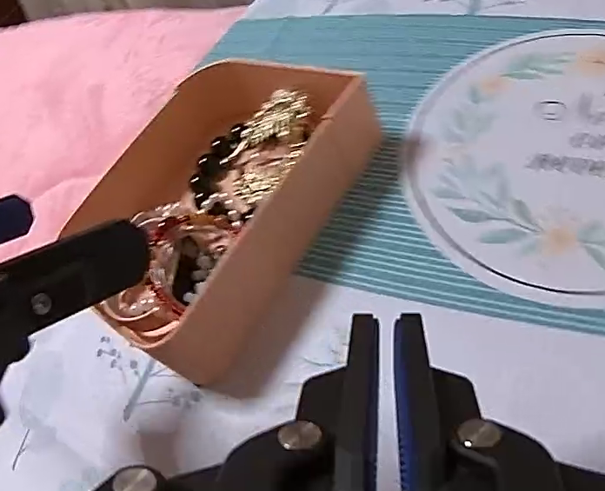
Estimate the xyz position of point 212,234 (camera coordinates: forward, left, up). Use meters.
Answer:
(0.285, 0.049, 0.006)

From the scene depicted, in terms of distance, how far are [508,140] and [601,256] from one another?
0.089 metres

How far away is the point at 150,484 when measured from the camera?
0.071 metres

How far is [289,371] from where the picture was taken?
24.5 cm

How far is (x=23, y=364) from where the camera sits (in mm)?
315

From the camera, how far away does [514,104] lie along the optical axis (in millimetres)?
284

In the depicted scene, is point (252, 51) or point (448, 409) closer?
point (448, 409)

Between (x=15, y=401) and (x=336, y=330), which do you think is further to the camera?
(x=15, y=401)

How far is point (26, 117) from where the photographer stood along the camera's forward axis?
83.4 centimetres

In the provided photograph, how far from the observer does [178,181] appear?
34.5 cm

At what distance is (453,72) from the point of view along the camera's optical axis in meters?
0.319

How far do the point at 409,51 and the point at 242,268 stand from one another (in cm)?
20.4

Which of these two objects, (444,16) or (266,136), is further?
(444,16)

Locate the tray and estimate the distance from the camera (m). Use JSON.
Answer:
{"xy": [286, 183], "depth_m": 0.251}

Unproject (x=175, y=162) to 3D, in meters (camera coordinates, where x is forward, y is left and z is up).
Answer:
(0.343, 0.085, 0.053)

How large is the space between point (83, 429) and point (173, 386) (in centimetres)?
6.5

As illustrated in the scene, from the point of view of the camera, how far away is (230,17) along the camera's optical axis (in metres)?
0.751

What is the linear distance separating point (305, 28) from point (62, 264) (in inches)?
13.75
